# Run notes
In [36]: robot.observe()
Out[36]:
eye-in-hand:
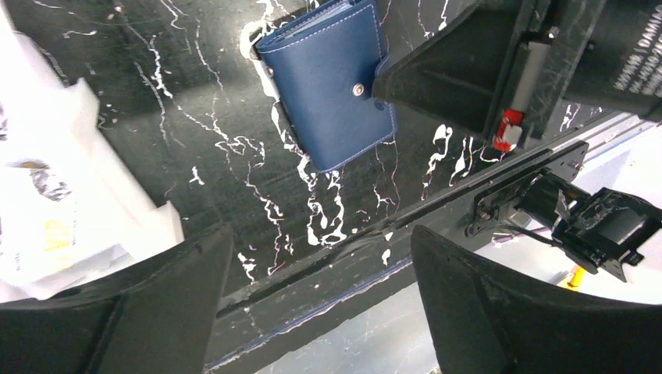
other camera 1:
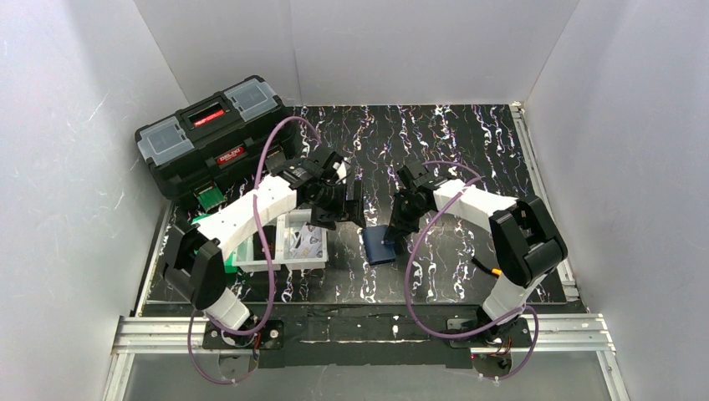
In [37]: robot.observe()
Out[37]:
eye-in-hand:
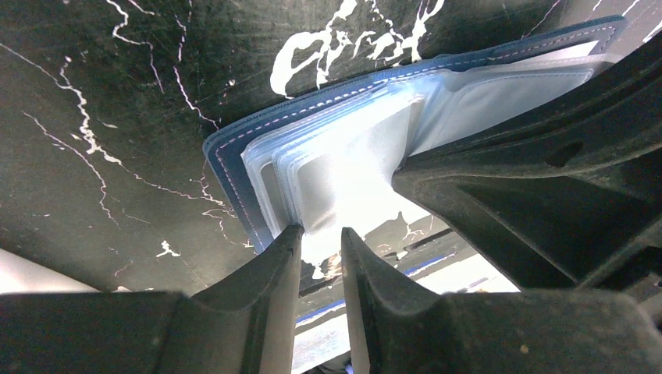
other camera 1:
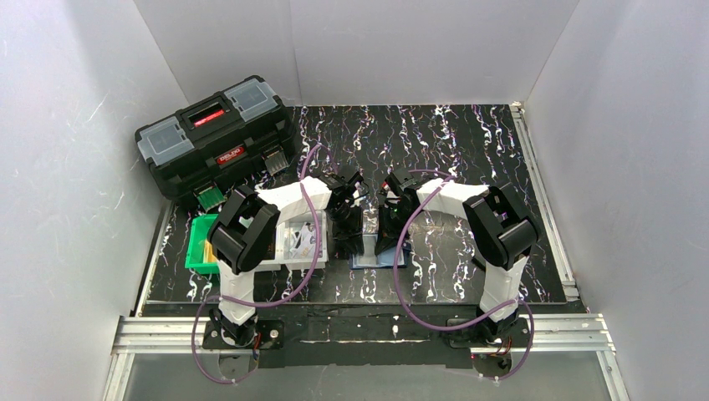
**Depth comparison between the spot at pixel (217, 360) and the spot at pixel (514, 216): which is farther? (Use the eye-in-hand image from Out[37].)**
It would be the spot at pixel (514, 216).

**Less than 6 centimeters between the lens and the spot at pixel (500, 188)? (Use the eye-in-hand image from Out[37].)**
Nope.

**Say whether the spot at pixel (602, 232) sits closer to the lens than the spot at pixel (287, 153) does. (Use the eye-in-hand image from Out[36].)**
Nope.

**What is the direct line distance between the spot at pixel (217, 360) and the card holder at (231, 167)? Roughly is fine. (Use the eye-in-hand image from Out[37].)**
approx 7 centimeters

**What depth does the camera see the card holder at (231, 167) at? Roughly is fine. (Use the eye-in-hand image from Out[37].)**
11 centimeters.

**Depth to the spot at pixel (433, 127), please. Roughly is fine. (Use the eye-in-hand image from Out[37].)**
Depth: 13 centimeters.

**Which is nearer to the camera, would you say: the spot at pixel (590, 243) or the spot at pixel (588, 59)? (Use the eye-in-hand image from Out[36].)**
The closer one is the spot at pixel (588, 59).

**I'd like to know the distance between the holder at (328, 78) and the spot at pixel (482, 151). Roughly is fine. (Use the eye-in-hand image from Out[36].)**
Around 23 centimeters, point to point.

